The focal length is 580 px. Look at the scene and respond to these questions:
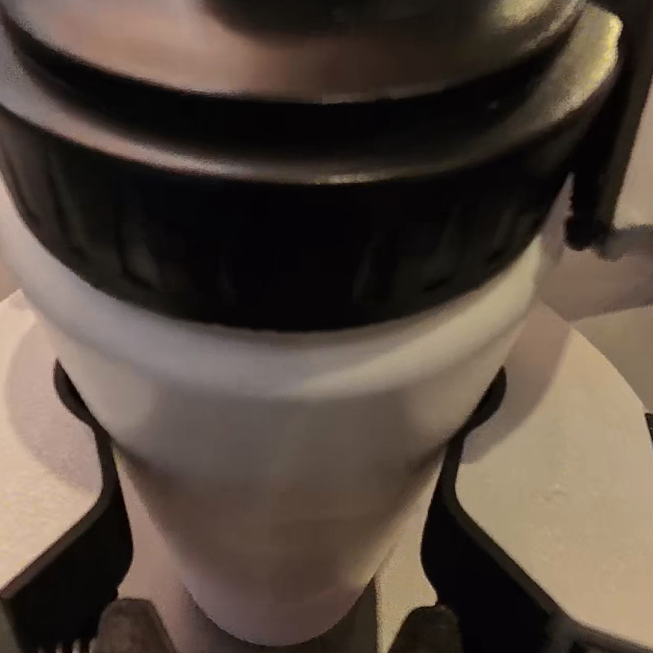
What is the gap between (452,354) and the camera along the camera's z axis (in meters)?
0.06

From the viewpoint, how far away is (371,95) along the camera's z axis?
40 mm

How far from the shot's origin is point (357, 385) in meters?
0.06

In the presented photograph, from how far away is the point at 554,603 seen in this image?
65mm

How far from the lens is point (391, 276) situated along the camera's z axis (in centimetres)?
4.9

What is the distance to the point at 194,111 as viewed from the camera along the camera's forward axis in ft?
0.13

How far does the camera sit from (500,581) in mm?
69

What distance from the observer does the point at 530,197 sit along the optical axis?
0.05 metres

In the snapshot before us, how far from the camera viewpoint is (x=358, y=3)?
45 mm
